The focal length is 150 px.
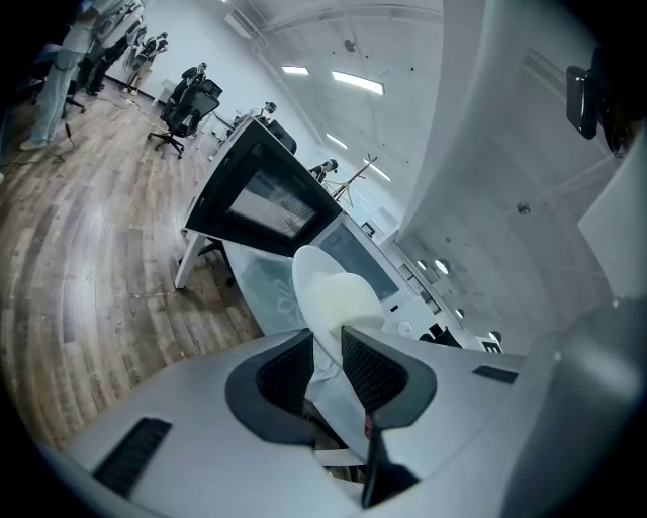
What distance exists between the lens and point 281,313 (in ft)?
1.121

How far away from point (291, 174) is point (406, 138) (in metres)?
4.008

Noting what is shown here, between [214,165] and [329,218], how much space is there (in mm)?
342

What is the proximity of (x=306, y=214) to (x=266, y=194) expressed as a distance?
14.6 cm

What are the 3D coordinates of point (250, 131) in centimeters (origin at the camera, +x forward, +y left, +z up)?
(17.5, 11.2, 18.3)

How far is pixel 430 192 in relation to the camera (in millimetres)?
2071

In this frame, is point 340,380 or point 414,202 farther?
point 414,202

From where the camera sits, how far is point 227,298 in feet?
3.335

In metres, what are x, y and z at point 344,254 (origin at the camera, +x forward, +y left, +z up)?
(0.475, -0.057, 0.000)

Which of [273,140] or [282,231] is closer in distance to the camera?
[273,140]

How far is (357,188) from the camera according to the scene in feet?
17.450

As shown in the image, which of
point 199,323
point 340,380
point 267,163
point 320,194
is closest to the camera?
point 267,163

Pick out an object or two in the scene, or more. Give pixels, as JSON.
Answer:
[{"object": "bowl", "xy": [333, 296]}]

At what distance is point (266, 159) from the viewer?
9.27 inches

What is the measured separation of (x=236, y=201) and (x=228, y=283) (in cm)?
108.7

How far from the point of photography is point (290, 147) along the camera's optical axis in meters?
1.102

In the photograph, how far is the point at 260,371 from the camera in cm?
5.7

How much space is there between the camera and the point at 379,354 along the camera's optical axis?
0.072m
